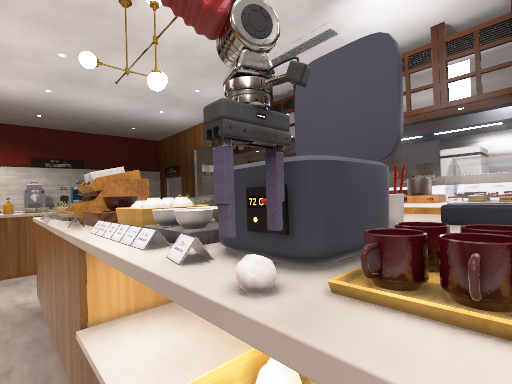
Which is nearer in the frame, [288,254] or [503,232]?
[503,232]

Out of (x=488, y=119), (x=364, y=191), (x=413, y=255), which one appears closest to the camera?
(x=413, y=255)

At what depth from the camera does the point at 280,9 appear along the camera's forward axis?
7.992 ft

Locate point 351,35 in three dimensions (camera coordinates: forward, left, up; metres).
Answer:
(2.878, -0.996, 1.631)

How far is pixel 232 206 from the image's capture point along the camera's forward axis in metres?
0.36

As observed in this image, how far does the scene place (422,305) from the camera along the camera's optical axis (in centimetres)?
28.0

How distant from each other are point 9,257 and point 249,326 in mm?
4737

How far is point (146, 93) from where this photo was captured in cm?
424.6

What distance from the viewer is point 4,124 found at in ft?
18.20

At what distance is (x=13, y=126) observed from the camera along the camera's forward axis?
221.94 inches

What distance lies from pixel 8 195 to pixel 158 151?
10.912ft

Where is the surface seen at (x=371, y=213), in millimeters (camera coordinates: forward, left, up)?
(578, -242, -45)

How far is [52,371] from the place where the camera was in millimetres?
1612

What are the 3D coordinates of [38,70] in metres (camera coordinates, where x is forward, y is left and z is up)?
(3.392, 2.673, 1.493)

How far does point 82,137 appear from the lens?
645.1 centimetres

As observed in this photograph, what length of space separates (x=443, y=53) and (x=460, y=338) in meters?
3.31

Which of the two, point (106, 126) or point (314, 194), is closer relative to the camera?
point (314, 194)

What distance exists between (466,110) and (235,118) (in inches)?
133.03

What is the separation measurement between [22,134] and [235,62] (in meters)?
7.28

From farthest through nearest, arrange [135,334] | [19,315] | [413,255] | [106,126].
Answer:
[106,126]
[19,315]
[135,334]
[413,255]

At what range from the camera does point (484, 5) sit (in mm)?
2479

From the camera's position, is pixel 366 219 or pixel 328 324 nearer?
pixel 328 324

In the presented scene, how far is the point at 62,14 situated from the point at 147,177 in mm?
5303
